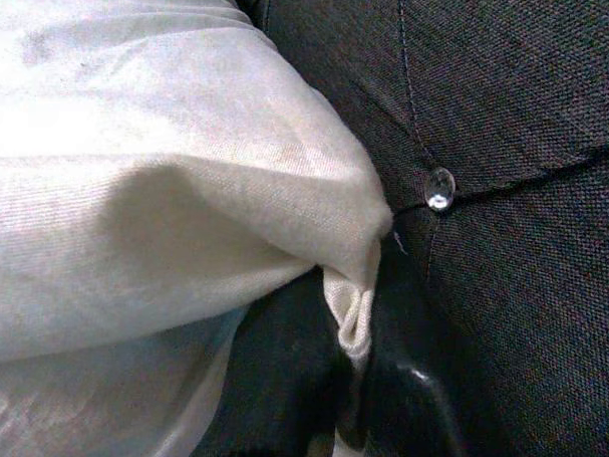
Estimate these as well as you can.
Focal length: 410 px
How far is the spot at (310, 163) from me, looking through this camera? 7.3 centimeters.
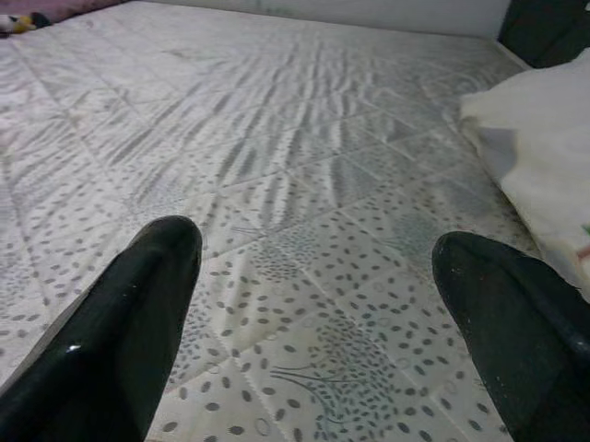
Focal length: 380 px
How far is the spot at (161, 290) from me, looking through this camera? 7.5 centimeters.
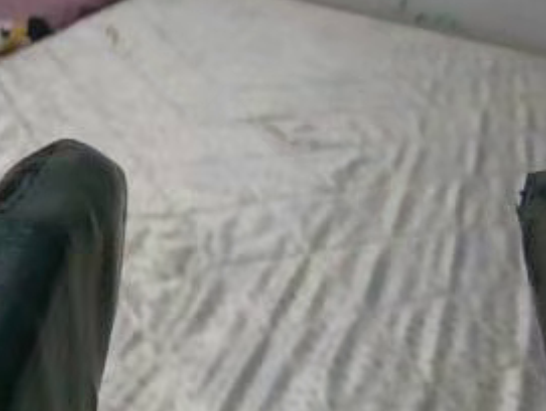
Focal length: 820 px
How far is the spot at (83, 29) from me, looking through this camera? 124.5 centimeters.
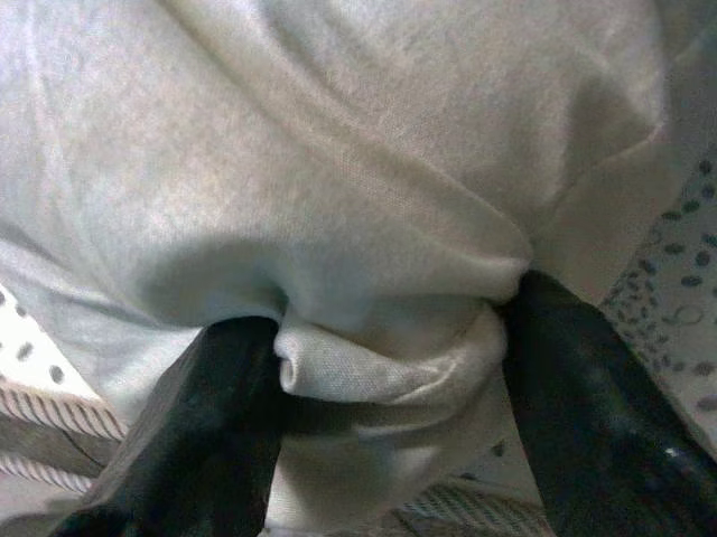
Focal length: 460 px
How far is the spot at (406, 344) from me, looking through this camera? 7.5 centimeters.
